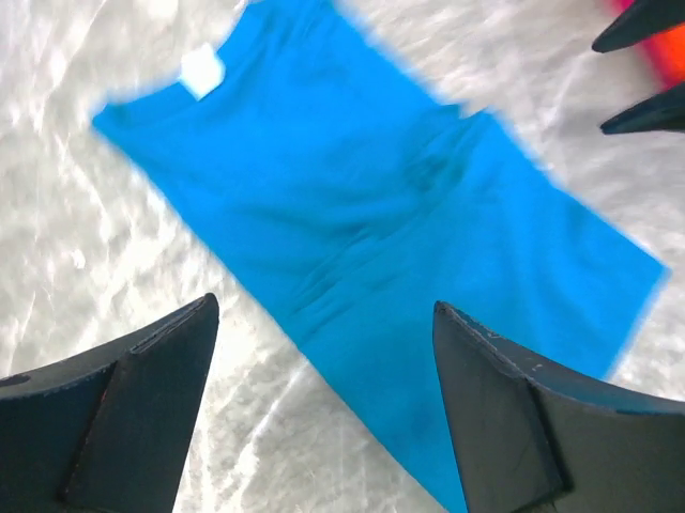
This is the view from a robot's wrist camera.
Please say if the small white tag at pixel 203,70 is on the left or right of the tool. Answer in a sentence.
From the hand's current position, the small white tag at pixel 203,70 is to the left.
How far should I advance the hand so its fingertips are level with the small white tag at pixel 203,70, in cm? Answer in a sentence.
The along-axis distance from the fingertips to the small white tag at pixel 203,70 works out to 25.8 cm.
